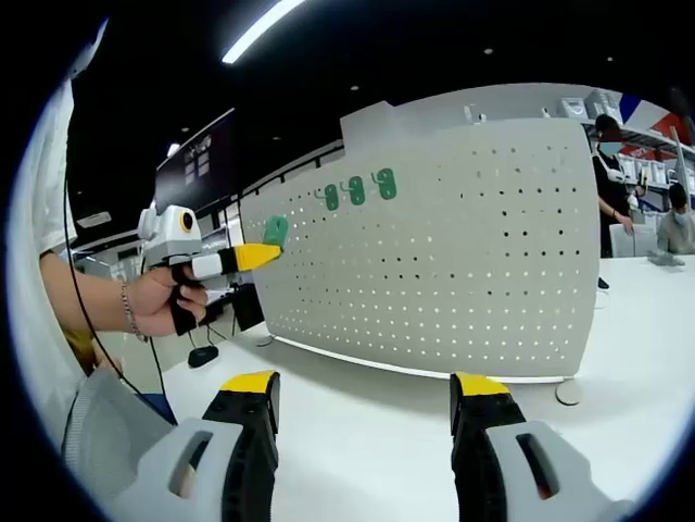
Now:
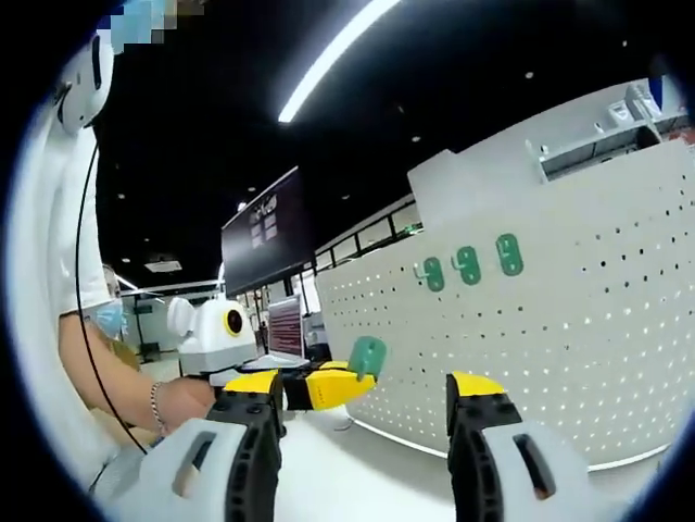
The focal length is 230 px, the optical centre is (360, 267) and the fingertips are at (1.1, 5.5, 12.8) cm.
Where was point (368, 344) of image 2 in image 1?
[276, 221]
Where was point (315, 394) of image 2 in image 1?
[240, 257]
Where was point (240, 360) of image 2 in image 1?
[190, 251]
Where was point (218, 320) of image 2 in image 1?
[177, 217]
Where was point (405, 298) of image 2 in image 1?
[309, 216]
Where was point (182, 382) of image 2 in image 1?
[148, 273]
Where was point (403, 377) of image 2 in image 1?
[320, 299]
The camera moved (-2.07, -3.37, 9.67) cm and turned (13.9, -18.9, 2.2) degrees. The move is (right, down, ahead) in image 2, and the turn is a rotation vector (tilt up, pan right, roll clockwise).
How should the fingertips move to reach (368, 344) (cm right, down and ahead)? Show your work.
Match in image 1: (276, 221)
Lens distortion: too large to triangulate
Estimated depth ≈ 18.0 cm
Right of the camera ≈ 0.6 cm
Down from the camera ≈ 6.2 cm
Offset = (right, down, depth) − fingertips = (0.6, 6.2, 18.0) − (1.1, 5.5, 12.8) = (-0.5, 0.7, 5.2) cm
Between the fingers? no
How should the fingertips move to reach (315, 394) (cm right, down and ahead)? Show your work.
Match in image 1: (240, 257)
Lens distortion: too large to triangulate
Estimated depth ≈ 15.1 cm
Right of the camera ≈ -3.4 cm
Down from the camera ≈ 9.5 cm
Offset = (right, down, depth) − fingertips = (-3.4, 9.5, 15.1) − (1.1, 5.5, 12.8) = (-4.5, 4.0, 2.3) cm
Between the fingers? no
